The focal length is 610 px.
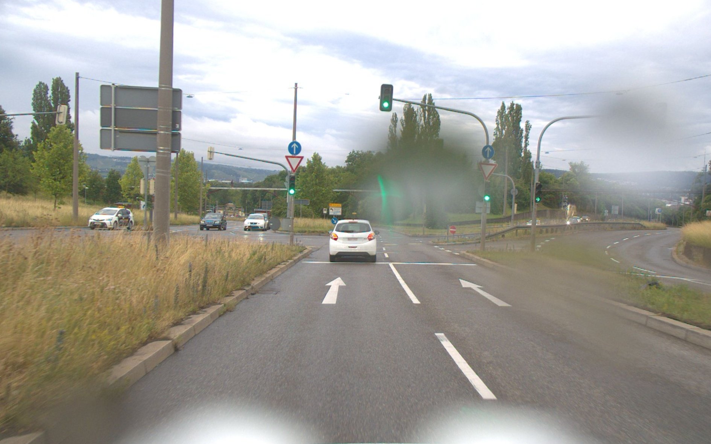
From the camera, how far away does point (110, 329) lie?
628 centimetres

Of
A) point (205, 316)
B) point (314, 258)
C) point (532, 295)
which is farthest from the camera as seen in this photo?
point (314, 258)

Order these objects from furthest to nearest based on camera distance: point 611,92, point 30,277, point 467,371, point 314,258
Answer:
point 611,92, point 314,258, point 30,277, point 467,371

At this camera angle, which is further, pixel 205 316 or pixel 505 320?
pixel 505 320

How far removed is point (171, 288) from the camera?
8.71m

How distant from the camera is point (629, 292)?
465 inches

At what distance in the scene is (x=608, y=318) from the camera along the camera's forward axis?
9.75 metres

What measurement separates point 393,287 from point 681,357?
7476mm

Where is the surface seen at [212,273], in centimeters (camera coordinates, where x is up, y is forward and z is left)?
(-87, 1082, 254)

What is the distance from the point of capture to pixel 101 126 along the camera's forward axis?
15328 mm

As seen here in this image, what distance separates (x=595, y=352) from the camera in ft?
23.2

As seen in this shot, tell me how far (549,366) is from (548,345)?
113 centimetres

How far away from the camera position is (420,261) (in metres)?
22.0

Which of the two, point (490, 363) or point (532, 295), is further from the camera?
point (532, 295)

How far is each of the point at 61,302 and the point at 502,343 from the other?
5214 mm

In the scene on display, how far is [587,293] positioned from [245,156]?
129 feet

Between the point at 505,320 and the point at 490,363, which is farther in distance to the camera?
the point at 505,320

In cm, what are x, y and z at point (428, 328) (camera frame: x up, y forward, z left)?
(-144, 859, -103)

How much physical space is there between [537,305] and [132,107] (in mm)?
10779

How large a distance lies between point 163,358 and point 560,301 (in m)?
7.97

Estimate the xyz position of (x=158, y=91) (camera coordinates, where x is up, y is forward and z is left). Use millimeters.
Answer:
(3136, 15337, 4969)

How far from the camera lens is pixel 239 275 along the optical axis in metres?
12.7

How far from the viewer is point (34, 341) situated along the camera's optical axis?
5.26 m
